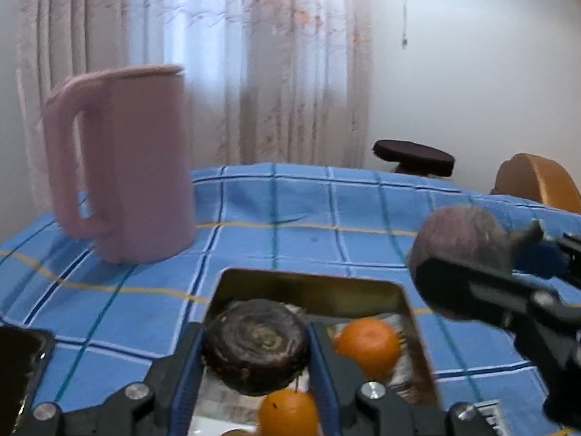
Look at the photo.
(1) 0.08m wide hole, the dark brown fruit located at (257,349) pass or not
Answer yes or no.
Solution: Yes.
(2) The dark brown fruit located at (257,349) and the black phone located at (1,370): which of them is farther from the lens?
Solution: Looks like the black phone.
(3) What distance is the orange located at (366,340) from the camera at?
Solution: It's 0.196m away.
